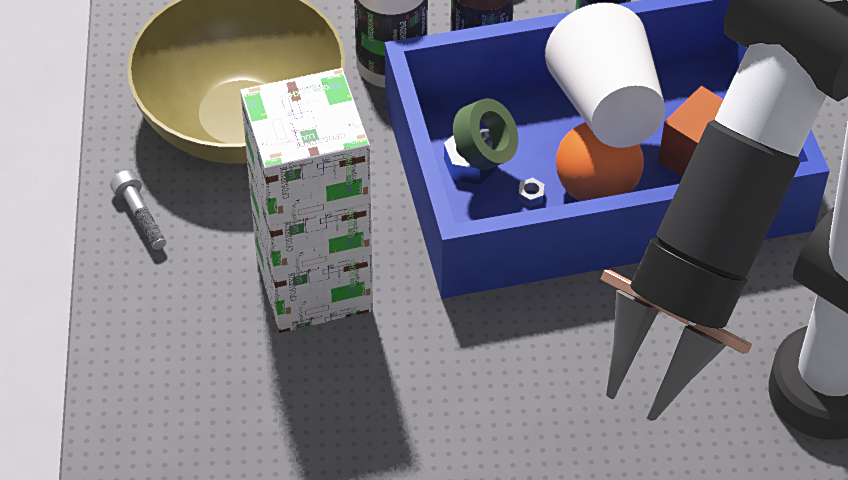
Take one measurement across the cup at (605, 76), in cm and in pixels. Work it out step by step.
True size ≈ 7.3 cm
Opposite edges: (561, 88), (653, 64)
Apparent size = sqrt((653 - 561)^2 + (88 - 64)^2) = 95 px
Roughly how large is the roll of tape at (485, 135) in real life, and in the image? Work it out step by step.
True size ≈ 5.1 cm
Opposite edges: (473, 103), (497, 164)
Apparent size = sqrt((497 - 473)^2 + (164 - 103)^2) = 66 px
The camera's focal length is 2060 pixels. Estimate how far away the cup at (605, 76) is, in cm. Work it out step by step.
Distance = focal length * true size / apparent size = 2060 * 7.3 / 95 = 158.3 cm
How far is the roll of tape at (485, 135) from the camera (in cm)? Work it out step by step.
Distance = focal length * true size / apparent size = 2060 * 5.1 / 66 = 159.2 cm
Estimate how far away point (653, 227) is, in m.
1.564
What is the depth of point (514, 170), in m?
1.647
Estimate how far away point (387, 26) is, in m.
1.642
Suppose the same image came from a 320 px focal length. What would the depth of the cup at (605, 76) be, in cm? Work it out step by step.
Distance = focal length * true size / apparent size = 320 * 7.3 / 95 = 24.6 cm
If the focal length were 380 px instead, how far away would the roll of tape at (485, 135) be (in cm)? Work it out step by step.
Distance = focal length * true size / apparent size = 380 * 5.1 / 66 = 29.4 cm
